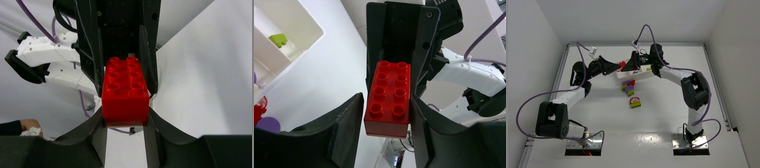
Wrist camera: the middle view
- Determine the left-right offset of the green lego near (x=278, y=39) from the fingertips. Use centimetres.
= 23.9 left
- How far is the green lego near (x=278, y=39) beyond where the jaws currently end, along the gripper axis, in centimetres?
= 21.4
